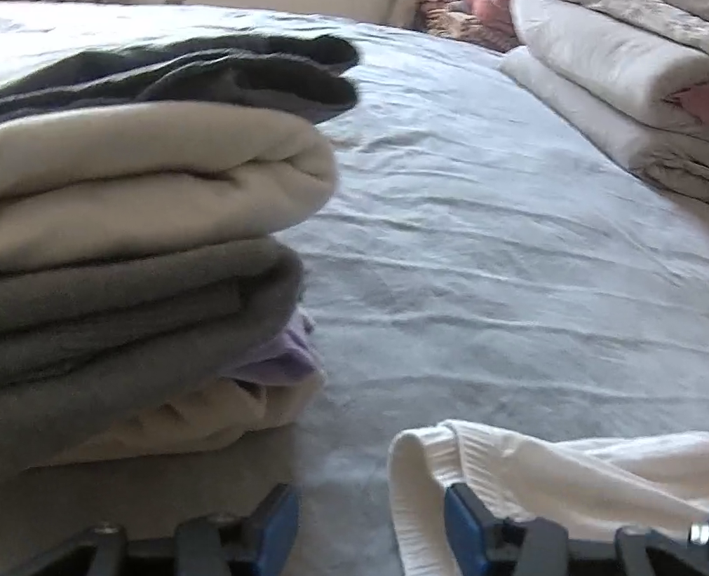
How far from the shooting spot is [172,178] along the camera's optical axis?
0.172 meters

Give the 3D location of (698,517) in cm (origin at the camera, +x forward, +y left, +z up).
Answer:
(23.0, -19.7, -12.3)

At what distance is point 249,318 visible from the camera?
0.170 metres

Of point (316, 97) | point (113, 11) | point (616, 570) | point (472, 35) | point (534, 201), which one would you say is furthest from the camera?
point (472, 35)

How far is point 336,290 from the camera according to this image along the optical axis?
0.337 m

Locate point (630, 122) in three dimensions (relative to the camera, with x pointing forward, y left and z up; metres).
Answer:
(0.757, -0.451, 0.293)

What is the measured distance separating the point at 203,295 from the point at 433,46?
4.140 feet

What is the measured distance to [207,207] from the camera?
17.0cm

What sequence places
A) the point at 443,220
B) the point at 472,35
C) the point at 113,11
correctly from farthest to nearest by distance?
the point at 472,35
the point at 113,11
the point at 443,220

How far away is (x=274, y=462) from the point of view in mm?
225

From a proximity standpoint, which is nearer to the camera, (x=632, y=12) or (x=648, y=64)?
(x=648, y=64)

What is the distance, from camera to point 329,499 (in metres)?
0.214

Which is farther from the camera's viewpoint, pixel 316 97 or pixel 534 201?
pixel 534 201

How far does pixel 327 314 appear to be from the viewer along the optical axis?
31.7 cm

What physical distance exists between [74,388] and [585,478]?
0.731 ft

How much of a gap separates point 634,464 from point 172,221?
0.860 ft

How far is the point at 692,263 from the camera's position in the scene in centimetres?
53.2

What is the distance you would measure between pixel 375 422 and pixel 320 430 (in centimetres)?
2.9

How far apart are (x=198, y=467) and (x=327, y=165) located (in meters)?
0.139

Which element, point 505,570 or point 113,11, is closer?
point 505,570

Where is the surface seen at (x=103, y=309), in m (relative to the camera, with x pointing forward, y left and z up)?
(0.150, 0.078, -0.004)

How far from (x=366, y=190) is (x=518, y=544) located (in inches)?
15.66

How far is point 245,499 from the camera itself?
0.678 ft
